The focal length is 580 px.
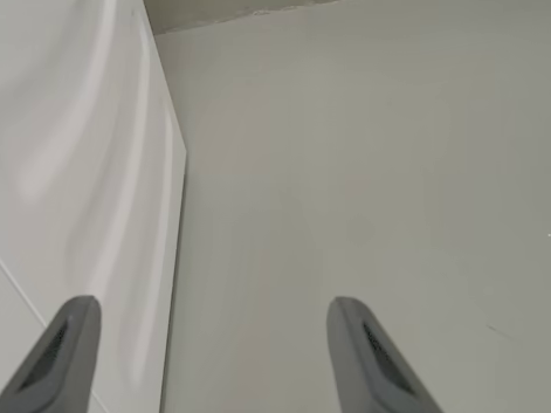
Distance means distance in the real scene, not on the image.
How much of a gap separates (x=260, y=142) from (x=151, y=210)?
0.768ft

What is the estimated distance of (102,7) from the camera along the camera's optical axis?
40.9 centimetres

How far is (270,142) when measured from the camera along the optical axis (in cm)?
68.5

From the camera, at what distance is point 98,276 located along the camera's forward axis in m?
0.347

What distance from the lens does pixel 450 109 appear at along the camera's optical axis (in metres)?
0.685

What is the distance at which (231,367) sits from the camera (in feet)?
1.606

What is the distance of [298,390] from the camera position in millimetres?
468

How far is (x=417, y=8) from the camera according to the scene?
0.837 metres

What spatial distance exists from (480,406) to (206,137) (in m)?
0.423

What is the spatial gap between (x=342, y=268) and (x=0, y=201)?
36.3 centimetres

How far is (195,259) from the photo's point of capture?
57.7 centimetres

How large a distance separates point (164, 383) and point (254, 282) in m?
0.129

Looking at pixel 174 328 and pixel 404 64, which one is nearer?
pixel 174 328

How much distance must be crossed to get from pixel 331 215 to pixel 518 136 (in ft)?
0.713

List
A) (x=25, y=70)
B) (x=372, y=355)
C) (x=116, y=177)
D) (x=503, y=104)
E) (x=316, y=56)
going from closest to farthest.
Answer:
(x=372, y=355), (x=25, y=70), (x=116, y=177), (x=503, y=104), (x=316, y=56)

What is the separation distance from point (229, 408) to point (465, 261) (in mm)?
246

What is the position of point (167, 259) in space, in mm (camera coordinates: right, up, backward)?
(-101, -50, -527)

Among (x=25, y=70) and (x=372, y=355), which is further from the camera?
(x=25, y=70)

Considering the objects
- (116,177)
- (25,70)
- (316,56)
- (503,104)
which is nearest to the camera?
(25,70)

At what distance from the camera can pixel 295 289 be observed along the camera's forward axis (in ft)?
1.767

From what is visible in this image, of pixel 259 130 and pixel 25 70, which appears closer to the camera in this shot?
pixel 25 70

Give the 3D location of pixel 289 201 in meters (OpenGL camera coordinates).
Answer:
(0.014, 0.004, -0.617)

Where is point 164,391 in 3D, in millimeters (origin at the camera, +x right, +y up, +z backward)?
(-95, -159, -477)
